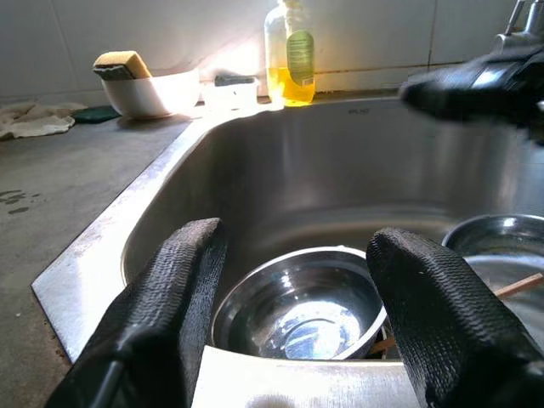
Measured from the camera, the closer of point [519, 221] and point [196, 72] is point [519, 221].
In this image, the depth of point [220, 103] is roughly 0.492 meters.
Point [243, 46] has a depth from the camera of 0.533 meters.
